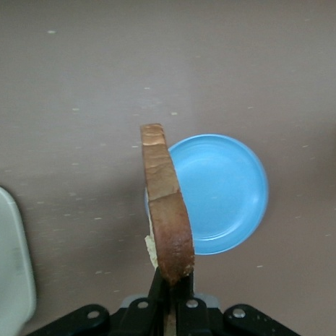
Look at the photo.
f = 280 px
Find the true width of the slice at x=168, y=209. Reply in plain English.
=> I'd estimate 1.8cm.
